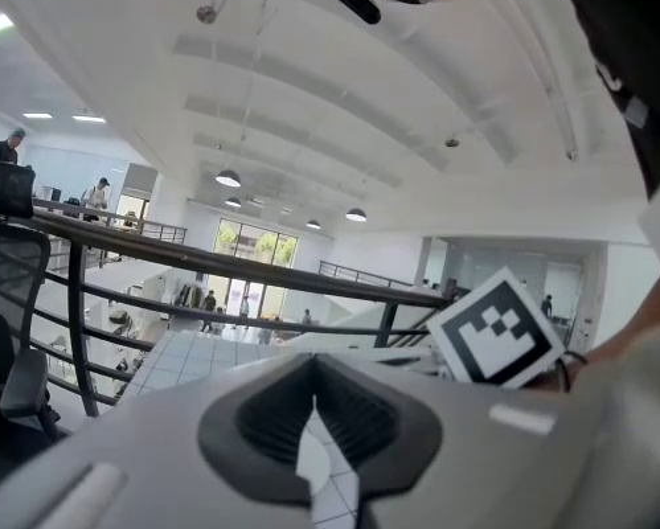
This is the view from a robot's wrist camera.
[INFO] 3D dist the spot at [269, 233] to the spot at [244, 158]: 257 cm
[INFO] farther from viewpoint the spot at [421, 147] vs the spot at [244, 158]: the spot at [244, 158]
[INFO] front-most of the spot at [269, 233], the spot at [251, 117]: the spot at [251, 117]
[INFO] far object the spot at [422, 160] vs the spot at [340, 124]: the spot at [422, 160]
